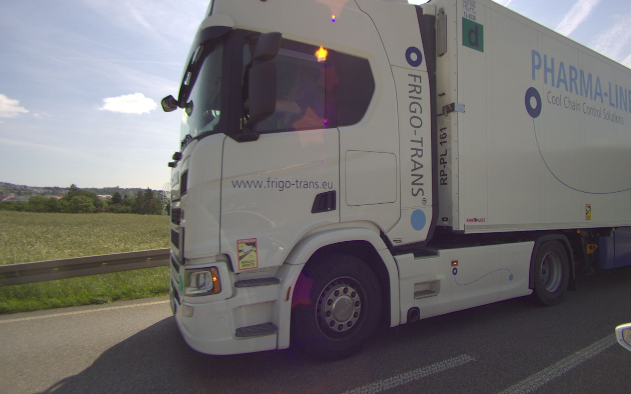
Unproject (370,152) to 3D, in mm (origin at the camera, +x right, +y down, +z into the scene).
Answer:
(535, -466, 3315)

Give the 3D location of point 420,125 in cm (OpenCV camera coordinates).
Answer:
(119, -83, 377)

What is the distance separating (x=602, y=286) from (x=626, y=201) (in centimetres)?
169

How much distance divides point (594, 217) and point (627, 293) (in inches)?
49.5

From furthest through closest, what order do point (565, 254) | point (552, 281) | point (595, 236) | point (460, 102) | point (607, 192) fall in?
point (595, 236) > point (607, 192) > point (565, 254) > point (552, 281) > point (460, 102)

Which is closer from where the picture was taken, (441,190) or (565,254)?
(441,190)

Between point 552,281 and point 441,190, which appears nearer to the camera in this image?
point 441,190

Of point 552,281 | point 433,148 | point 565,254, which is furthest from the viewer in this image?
point 565,254

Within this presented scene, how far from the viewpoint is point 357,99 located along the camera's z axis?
10.2ft

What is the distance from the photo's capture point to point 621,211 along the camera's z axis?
6063 mm

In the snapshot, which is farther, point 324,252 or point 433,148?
point 433,148

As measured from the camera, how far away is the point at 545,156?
189 inches

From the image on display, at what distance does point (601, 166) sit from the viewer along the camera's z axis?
18.7 feet

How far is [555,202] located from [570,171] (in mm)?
659

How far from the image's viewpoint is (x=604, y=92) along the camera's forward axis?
588 cm

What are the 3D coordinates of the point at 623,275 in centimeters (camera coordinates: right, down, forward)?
(644, 155, 680)

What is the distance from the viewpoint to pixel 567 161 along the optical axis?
202 inches

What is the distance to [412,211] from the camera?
3.58 metres

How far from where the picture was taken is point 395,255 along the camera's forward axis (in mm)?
3432

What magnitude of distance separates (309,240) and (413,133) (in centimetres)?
169

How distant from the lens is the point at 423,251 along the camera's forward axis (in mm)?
3632

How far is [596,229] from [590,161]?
5.40 feet

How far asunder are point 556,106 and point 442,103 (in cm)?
237
